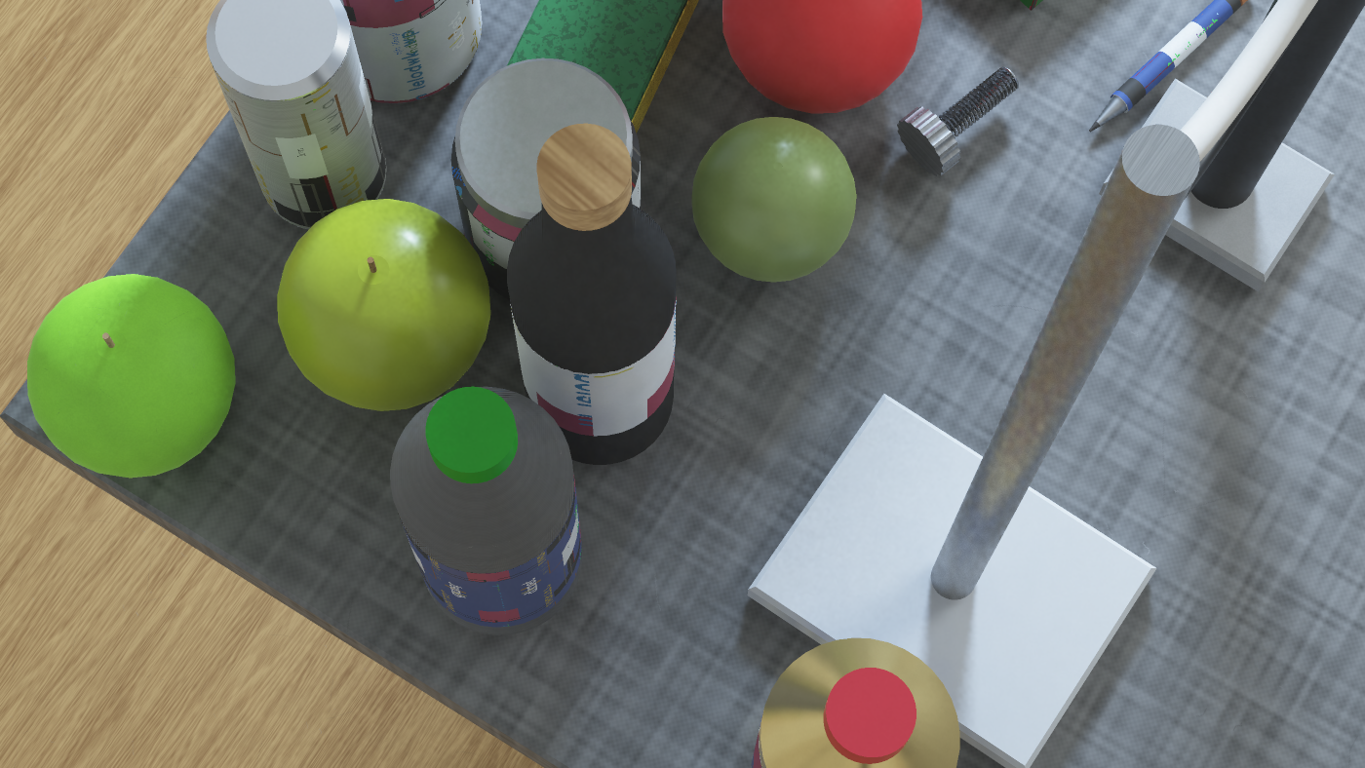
the bottle at (x=858, y=711) depth estimate (centimetres): 78.5
farther item, the can at (x=298, y=103) vs pixel (x=37, y=315): pixel (x=37, y=315)
the ball at (x=773, y=199) depth estimate (centimetres): 93.0
sensor-to-pixel (x=533, y=201) distance (centimetres): 89.2
measured distance the bottle at (x=858, y=711) to pixel (x=125, y=512) (centimetres): 107.4
estimated depth of pixel (x=125, y=512) (centimetres): 175.1
